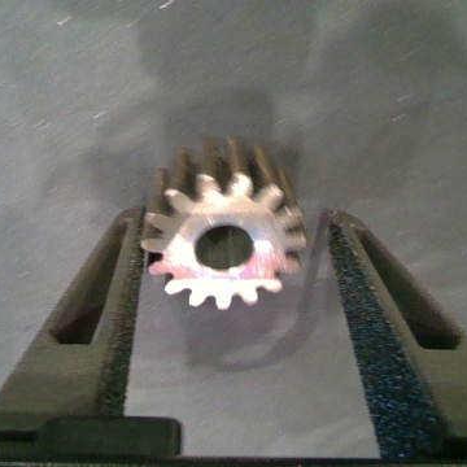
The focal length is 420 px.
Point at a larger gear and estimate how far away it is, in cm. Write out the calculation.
Position in the image: (232, 238)
Endpoints: (149, 251), (292, 201)
Size in the image = sqrt((292 - 149)^2 + (251 - 201)^2) = 151 px
Actual size ≈ 3.8 cm
Distance from the camera = focal length * actual size / size in the image = 420 * 3.8 / 151 = 10.6 cm
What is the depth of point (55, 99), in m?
0.109
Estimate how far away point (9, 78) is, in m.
0.106
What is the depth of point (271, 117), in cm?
11.3
